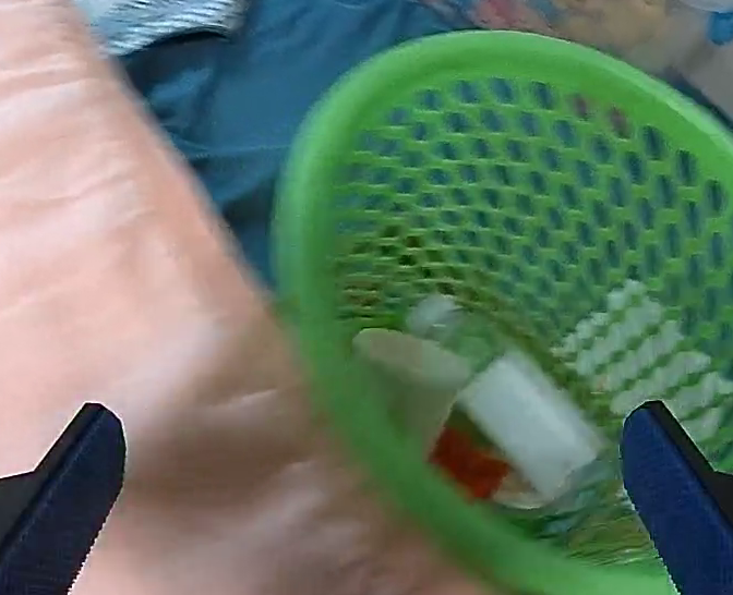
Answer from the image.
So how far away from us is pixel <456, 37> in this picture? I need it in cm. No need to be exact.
30 centimeters
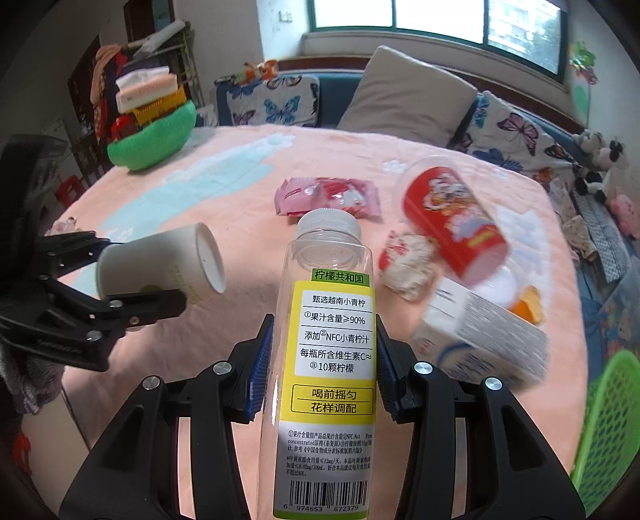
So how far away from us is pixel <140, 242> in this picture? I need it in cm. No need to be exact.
14 centimeters
